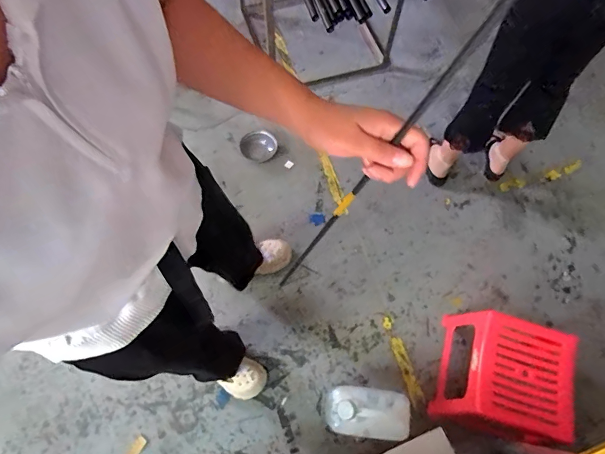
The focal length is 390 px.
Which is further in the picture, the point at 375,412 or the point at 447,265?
the point at 447,265

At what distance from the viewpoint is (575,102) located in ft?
5.151

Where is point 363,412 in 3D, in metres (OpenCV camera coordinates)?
(0.147, 0.449, 0.954)

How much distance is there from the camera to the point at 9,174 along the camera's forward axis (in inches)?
8.25

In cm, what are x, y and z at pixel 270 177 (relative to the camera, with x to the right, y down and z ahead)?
(-12.0, -18.4, 147.5)

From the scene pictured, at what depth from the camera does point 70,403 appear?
3.740 ft

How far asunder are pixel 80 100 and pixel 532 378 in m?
1.144

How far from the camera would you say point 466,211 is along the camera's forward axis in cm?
144.7

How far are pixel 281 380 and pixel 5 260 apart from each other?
3.536 feet

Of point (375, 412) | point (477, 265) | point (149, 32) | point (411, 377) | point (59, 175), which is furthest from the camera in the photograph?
point (477, 265)

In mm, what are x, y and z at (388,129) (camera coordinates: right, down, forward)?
(78, -89, 359)

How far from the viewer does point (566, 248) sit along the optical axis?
1395 mm

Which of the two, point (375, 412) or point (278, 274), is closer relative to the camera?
point (375, 412)

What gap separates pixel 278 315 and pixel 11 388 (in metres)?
0.795

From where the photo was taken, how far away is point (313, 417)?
1.151 meters

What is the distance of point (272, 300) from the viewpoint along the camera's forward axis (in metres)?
1.308

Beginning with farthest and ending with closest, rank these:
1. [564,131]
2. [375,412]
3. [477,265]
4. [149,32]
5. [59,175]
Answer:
1. [564,131]
2. [477,265]
3. [375,412]
4. [149,32]
5. [59,175]

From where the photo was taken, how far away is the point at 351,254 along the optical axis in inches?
54.09

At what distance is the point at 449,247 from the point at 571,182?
1.853 ft

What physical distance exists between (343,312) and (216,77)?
3.318ft

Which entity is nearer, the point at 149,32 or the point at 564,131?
the point at 149,32

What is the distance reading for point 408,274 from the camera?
52.95 inches

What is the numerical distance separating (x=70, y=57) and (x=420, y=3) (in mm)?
2089
